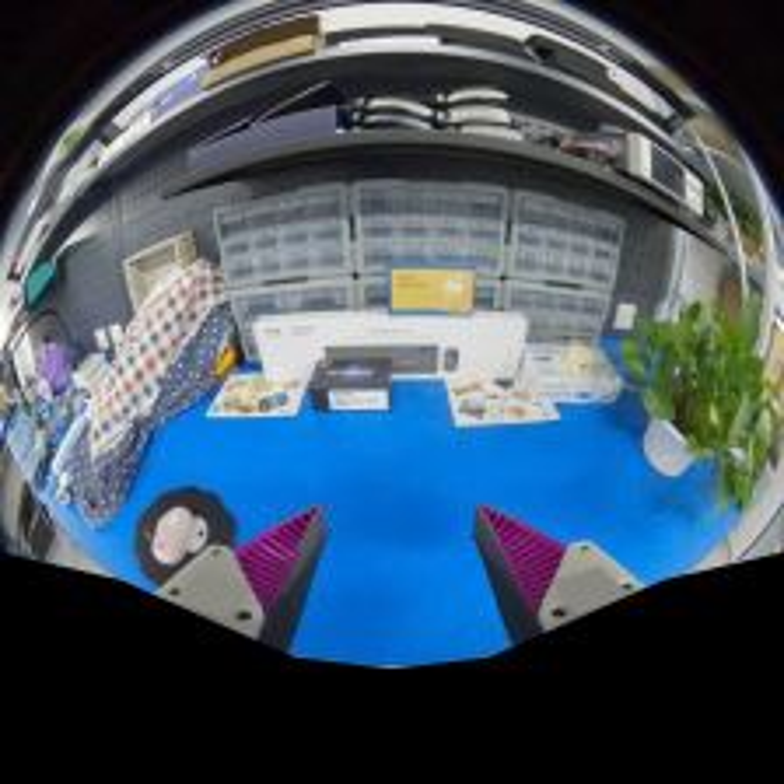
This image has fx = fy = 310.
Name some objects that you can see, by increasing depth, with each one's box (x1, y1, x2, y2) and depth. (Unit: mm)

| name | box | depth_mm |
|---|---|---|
| pink computer mouse | [150, 508, 196, 564] | 311 |
| clear plastic drawer cabinet | [350, 182, 508, 276] | 494 |
| clear plastic drawer cabinet | [508, 189, 626, 290] | 496 |
| checkered cloth | [91, 259, 228, 458] | 504 |
| yellow box | [388, 262, 476, 315] | 511 |
| clear plastic drawer cabinet | [214, 182, 354, 287] | 512 |
| small black box | [308, 357, 392, 410] | 545 |
| sticker sheet | [448, 378, 560, 427] | 573 |
| cardboard box | [252, 312, 528, 382] | 575 |
| clear plastic drawer cabinet | [357, 276, 500, 312] | 581 |
| clear plastic drawer cabinet | [231, 276, 354, 360] | 589 |
| clear plastic drawer cabinet | [500, 280, 609, 343] | 598 |
| sticker sheet | [206, 374, 304, 416] | 610 |

